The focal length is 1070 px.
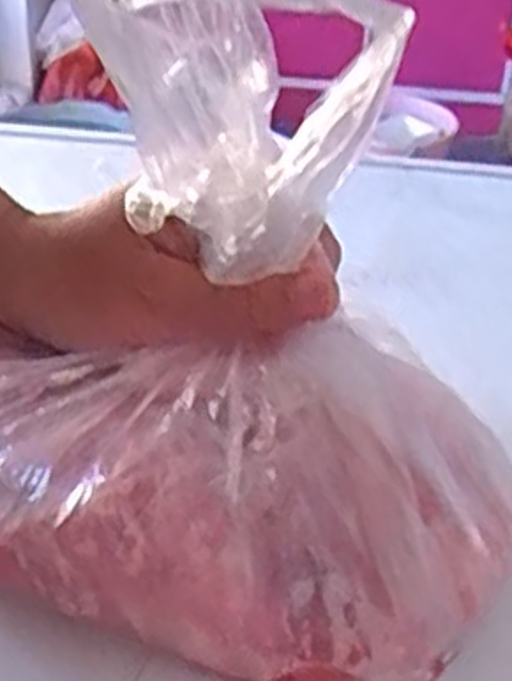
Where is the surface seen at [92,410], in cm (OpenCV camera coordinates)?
(-4.8, 2.1, 32.0)

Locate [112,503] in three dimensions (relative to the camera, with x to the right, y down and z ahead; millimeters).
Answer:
(-39, 44, 287)

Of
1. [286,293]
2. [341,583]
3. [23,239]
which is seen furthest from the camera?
[23,239]

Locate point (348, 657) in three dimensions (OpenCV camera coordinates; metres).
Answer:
(0.025, 0.086, 0.283)

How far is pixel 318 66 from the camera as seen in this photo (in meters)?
0.252

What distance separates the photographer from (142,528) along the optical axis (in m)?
0.287

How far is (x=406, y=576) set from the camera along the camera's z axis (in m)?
0.285

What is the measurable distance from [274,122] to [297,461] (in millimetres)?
90

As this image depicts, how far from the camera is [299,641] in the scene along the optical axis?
0.278 metres

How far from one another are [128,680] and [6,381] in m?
0.100

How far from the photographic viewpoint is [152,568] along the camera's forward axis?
0.935 ft

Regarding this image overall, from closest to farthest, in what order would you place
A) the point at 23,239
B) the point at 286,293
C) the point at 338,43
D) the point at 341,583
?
the point at 338,43, the point at 341,583, the point at 286,293, the point at 23,239

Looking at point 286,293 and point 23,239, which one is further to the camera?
point 23,239

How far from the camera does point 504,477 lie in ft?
1.078

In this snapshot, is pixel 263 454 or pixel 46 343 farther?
pixel 46 343

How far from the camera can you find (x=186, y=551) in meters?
0.283

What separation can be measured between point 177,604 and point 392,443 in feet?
0.240

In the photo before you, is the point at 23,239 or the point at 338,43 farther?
the point at 23,239

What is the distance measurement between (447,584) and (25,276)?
0.534 ft

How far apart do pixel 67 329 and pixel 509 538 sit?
151 millimetres

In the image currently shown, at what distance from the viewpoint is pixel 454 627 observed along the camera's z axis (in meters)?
0.298

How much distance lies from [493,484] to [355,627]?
70mm

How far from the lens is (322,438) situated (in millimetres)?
287
